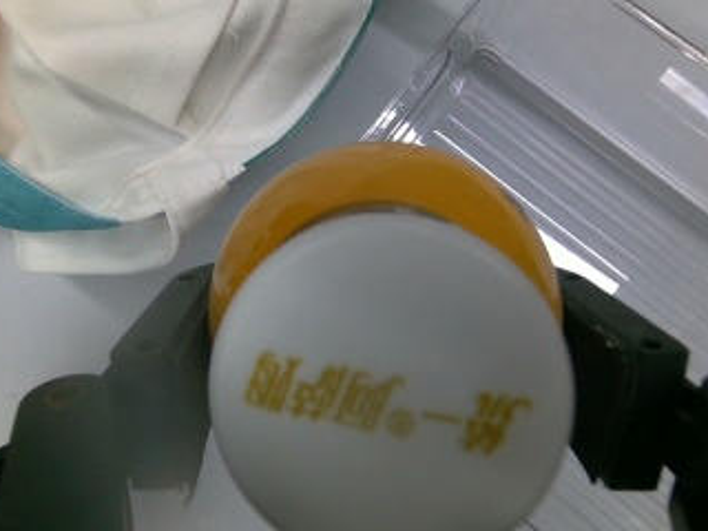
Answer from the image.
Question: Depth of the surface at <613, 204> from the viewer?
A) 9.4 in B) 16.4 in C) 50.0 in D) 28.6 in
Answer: A

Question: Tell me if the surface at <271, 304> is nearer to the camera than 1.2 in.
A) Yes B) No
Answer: B

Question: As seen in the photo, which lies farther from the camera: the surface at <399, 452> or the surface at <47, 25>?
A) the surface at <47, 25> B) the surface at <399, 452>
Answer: A

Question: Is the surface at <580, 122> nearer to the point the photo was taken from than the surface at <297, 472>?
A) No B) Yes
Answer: A

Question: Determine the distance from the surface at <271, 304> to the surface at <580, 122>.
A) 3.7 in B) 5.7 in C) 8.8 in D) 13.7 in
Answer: C

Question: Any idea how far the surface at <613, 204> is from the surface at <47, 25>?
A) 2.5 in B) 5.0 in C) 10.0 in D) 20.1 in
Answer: C

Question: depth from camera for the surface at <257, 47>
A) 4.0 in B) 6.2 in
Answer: B

